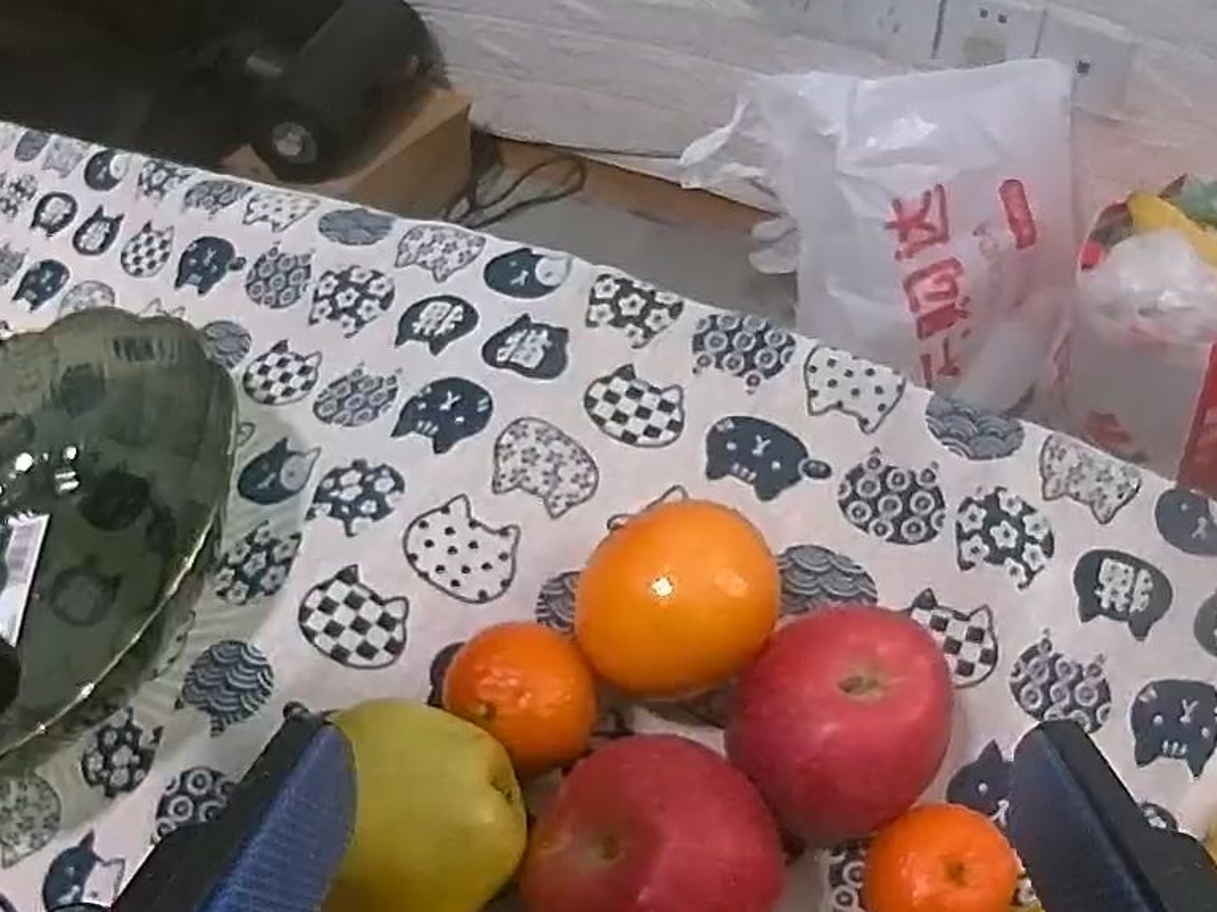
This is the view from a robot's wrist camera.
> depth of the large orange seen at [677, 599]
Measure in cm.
Around 28.8 cm.
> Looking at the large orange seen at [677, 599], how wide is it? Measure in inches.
Probably around 2.6 in.
